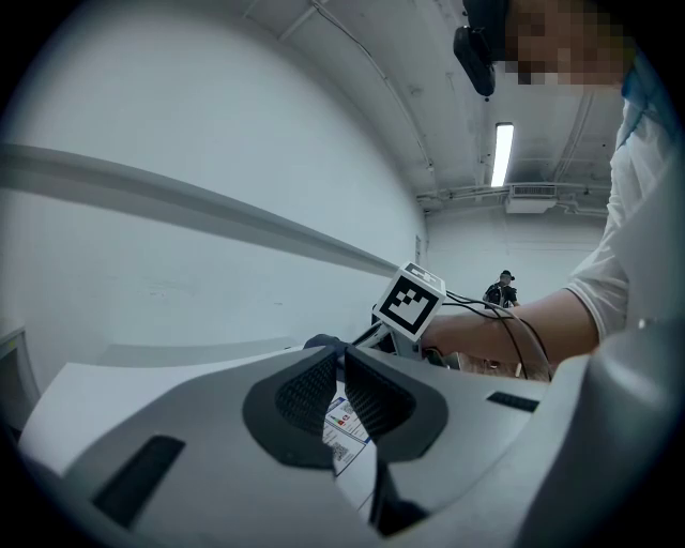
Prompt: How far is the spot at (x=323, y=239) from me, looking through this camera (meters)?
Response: About 1.216 meters.

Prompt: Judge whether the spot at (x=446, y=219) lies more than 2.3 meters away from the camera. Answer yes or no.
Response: Yes.

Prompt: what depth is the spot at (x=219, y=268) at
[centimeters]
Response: About 72.8 centimeters.

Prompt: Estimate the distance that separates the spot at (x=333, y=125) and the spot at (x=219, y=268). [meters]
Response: About 1.436 meters.

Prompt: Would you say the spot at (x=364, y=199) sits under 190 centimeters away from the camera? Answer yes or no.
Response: Yes.

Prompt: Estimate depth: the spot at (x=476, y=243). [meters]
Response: About 2.811 meters.

